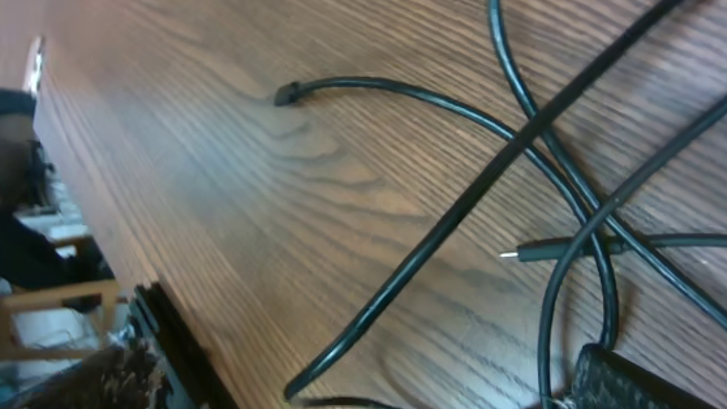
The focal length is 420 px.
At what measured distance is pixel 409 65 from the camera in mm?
201

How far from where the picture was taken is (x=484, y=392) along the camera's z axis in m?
0.183

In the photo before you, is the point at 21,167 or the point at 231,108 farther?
the point at 21,167

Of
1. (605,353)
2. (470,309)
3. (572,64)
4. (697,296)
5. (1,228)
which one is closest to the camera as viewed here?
(605,353)

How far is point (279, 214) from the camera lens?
0.265 meters

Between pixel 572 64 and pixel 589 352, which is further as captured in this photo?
pixel 572 64

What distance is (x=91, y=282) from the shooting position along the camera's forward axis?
178.9 cm

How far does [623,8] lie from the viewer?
5.72 inches

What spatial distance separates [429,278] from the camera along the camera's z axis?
198 mm

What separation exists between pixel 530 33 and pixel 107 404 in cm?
17.7

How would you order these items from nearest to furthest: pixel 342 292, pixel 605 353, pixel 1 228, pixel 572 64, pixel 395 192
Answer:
pixel 605 353 → pixel 572 64 → pixel 395 192 → pixel 342 292 → pixel 1 228

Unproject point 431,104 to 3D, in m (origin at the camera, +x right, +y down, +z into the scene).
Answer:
(0.032, -0.046, 0.195)

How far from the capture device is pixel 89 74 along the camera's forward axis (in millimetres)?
462

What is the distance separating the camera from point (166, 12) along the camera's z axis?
1.149 ft

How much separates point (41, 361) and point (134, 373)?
1.952 m

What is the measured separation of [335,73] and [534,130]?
4.85 inches

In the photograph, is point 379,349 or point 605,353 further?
point 379,349

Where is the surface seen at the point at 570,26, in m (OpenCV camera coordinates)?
(0.077, -0.067, 0.156)

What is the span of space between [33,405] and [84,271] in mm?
2069

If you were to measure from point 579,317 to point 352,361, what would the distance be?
12.2 cm

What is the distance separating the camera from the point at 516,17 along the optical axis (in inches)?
6.64

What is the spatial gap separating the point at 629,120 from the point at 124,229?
0.429 m

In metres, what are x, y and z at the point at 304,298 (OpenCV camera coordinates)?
(-0.035, 0.057, 0.254)
